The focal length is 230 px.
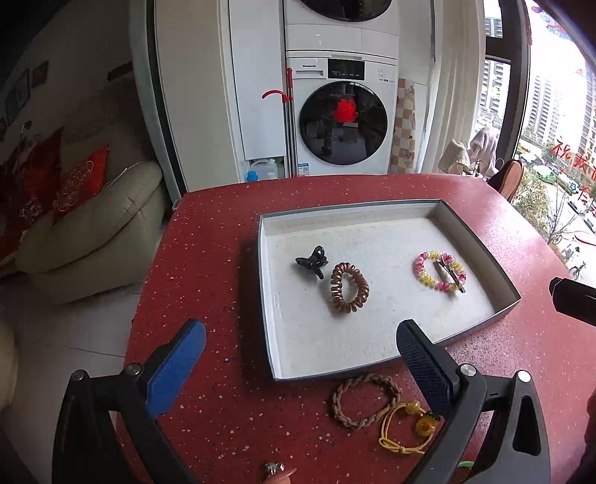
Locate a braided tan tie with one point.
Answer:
[367,378]

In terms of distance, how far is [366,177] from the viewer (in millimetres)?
453

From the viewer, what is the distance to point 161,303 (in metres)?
0.248

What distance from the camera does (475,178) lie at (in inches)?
18.60

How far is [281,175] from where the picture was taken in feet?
4.229

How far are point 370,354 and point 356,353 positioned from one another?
1.4 cm

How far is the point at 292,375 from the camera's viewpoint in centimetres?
18.6

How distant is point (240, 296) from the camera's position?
0.835 ft

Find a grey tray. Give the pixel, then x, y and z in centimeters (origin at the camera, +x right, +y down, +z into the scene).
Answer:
(263,283), at (-3.7, 2.9, 23.0)

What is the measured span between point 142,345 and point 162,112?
3.037 ft

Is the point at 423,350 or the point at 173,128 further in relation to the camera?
the point at 173,128

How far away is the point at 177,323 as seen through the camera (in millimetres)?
229

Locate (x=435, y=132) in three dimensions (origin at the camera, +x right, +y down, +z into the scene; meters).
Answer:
(0.775, -0.701, 1.019)

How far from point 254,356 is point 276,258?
5.03 inches

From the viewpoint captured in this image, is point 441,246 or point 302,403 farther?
point 441,246

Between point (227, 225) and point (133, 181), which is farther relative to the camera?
point (133, 181)

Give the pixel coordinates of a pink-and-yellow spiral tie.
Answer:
(419,266)

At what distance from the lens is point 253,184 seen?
443mm

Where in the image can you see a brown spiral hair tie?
(336, 287)

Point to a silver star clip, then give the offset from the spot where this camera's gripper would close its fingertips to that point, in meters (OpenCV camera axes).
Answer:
(449,271), offset (0.185, -0.014, 0.111)

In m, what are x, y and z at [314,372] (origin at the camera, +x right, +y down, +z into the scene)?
(0.013, 0.106, 0.187)

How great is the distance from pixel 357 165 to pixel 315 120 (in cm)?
38.1
